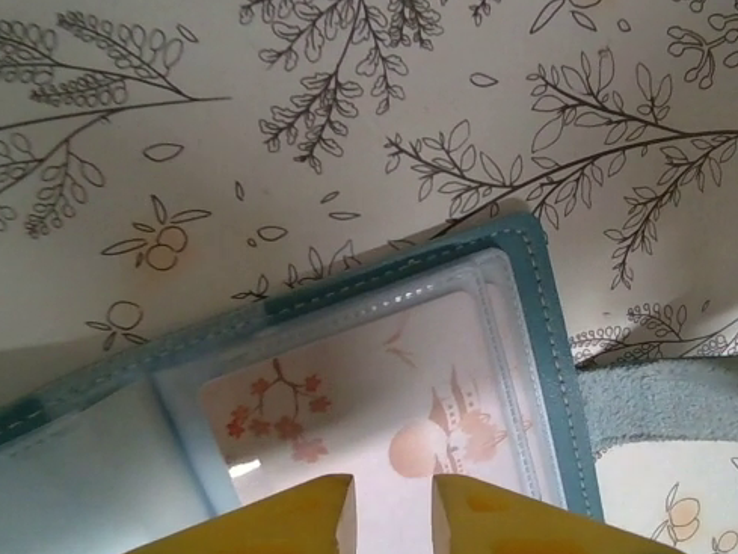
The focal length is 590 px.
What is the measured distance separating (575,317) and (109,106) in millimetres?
103

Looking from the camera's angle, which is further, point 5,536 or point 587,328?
point 587,328

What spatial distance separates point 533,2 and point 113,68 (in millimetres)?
78

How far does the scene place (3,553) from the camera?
103 millimetres

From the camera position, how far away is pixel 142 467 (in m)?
0.106

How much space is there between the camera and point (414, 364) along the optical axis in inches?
4.42

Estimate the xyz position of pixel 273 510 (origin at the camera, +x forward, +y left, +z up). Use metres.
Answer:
(0.077, 0.012, -0.031)

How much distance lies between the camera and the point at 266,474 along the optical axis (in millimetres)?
111

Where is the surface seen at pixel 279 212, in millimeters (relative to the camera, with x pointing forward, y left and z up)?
(111, 17, 12)

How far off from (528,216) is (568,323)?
27 mm

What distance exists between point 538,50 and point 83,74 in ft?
0.273

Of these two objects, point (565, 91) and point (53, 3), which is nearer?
point (53, 3)

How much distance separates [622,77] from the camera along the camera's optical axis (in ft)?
0.395

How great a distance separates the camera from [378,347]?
11.0cm

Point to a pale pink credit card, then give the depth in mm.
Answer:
(394, 427), 114 mm

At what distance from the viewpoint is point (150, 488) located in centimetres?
10.7

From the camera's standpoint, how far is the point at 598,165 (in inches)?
4.87
